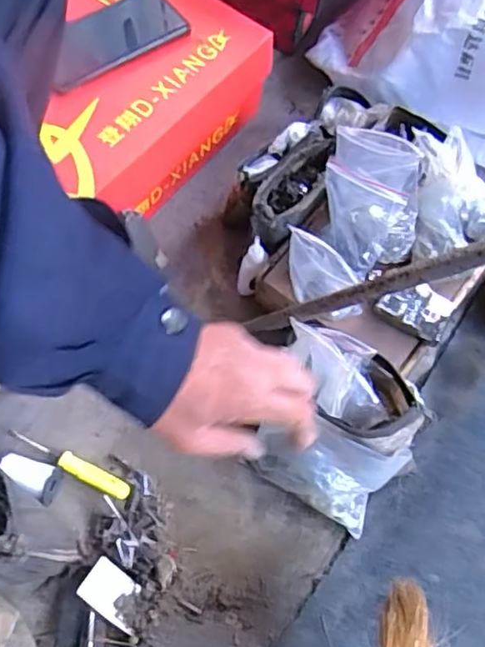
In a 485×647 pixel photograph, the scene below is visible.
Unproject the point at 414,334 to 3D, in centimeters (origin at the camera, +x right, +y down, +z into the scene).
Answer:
(16.1, 1.1, 56.9)

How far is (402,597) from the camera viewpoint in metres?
0.463

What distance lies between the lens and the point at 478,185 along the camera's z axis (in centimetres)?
61.7

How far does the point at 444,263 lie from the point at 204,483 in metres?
0.317

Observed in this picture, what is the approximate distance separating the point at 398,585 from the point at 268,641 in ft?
0.451

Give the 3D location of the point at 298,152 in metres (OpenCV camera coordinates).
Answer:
(0.055, -0.165, 0.600)

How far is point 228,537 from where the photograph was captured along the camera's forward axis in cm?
56.9

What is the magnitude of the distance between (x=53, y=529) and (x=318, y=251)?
331mm

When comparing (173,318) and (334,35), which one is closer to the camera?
(173,318)

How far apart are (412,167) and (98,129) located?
29.4cm

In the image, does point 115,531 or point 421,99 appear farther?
point 421,99

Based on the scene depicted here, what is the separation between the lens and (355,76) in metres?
0.707

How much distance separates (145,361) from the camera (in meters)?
0.400

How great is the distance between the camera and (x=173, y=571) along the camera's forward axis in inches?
21.57

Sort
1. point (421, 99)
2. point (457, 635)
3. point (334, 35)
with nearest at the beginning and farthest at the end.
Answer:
point (457, 635) < point (421, 99) < point (334, 35)

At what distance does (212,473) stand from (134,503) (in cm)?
7.7

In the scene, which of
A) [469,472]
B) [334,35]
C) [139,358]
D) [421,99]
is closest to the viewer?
[139,358]

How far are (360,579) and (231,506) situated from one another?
5.34 inches

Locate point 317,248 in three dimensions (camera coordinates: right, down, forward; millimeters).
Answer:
(63, -61, 510)

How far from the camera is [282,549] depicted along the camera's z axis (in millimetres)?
566

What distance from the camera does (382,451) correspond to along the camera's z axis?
0.504 meters

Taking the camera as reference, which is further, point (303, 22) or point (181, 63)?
point (303, 22)

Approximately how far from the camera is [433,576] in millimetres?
546
